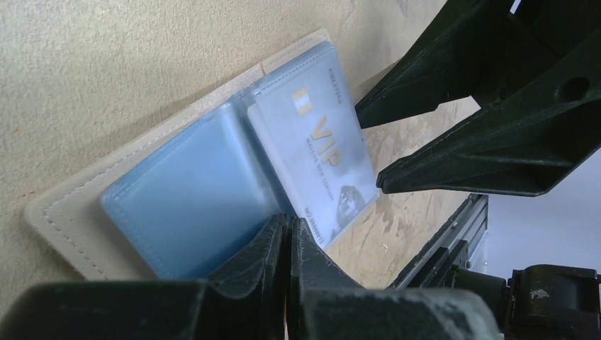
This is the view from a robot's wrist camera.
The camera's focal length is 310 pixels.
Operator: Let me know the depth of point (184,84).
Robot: roughly 4.5 inches
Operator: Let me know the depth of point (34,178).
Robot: roughly 3.2 inches
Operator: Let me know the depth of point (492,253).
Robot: roughly 24.6 inches
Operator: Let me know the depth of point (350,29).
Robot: roughly 7.8 inches
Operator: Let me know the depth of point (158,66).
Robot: roughly 4.2 inches
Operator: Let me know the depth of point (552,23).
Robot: roughly 5.3 inches
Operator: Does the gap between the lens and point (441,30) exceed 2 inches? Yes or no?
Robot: yes
